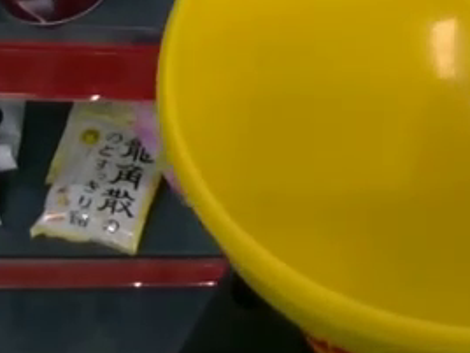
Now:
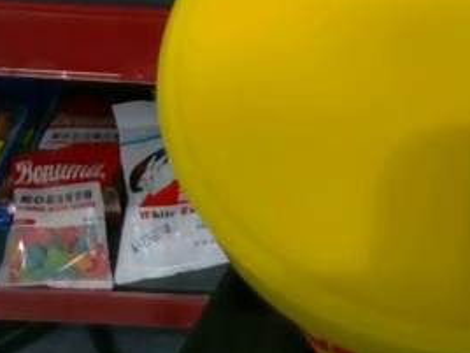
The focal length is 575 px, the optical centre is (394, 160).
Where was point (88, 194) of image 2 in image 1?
out of view
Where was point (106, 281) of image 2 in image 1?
out of view
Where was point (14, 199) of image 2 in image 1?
out of view
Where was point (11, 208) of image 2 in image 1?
out of view
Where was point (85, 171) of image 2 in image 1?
out of view
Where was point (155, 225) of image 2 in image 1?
out of view
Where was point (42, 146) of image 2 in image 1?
out of view
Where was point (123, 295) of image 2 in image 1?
out of view
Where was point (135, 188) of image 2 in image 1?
out of view
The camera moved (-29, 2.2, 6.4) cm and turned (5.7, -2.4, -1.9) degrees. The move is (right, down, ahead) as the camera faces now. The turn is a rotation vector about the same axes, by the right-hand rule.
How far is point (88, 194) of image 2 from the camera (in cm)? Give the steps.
Match in image 1: out of view, so can't triangulate
Depth ≈ 65.6 cm
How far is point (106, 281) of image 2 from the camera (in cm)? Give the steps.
Match in image 1: out of view, so can't triangulate
Depth ≈ 64.4 cm
